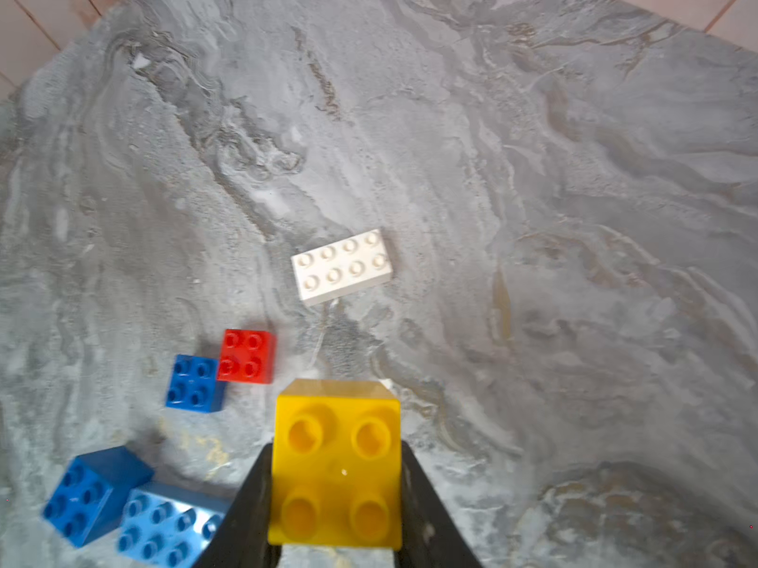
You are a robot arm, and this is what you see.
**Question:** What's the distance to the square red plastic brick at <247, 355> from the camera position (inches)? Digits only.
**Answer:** 8.4

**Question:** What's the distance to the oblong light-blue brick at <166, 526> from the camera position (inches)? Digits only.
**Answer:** 7.7

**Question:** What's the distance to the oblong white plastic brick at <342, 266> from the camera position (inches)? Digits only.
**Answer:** 8.6

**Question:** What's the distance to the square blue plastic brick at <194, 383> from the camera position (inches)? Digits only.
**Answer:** 8.3

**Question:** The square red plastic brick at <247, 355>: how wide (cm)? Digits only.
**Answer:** 3.6

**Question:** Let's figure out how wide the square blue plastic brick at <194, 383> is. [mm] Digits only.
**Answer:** 36

